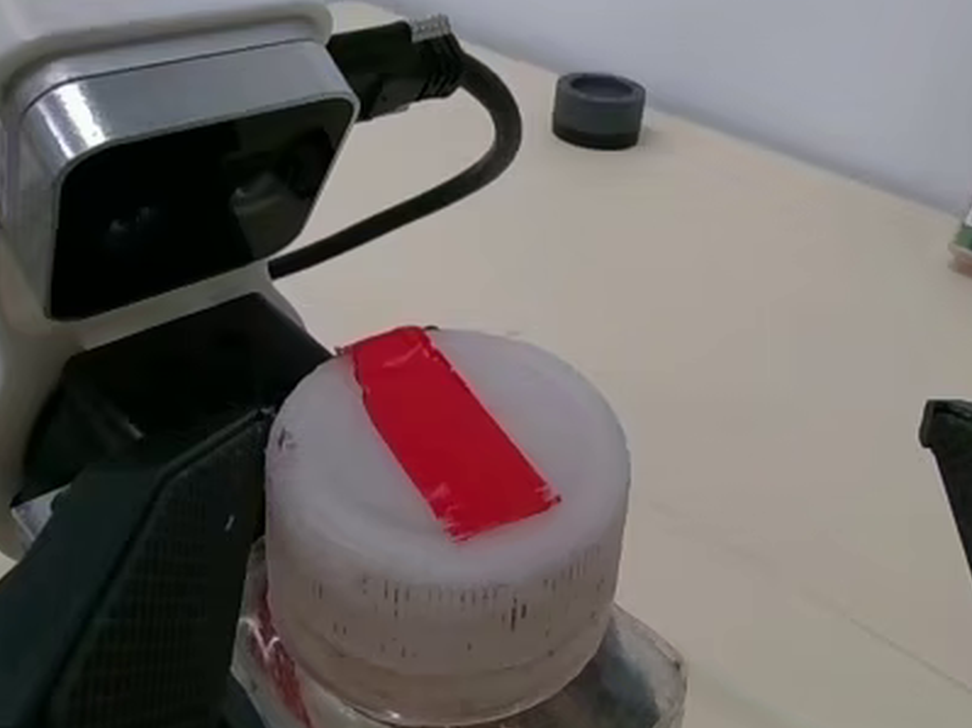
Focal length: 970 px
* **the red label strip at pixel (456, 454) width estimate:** 11 millimetres
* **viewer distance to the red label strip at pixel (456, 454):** 99 millimetres
